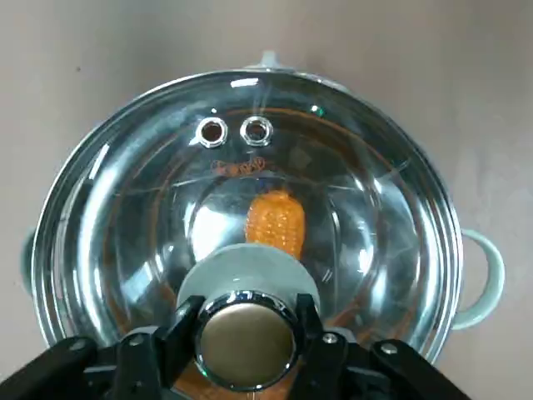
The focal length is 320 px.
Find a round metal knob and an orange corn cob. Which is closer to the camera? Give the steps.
Round metal knob: pixel (246, 348), depth: about 13.3 cm
Orange corn cob: pixel (276, 222), depth: about 24.7 cm
Comparison: 13.3 < 24.7
Closer to the camera: round metal knob
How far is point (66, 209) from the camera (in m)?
0.183
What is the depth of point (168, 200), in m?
0.231
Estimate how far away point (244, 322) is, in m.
0.132
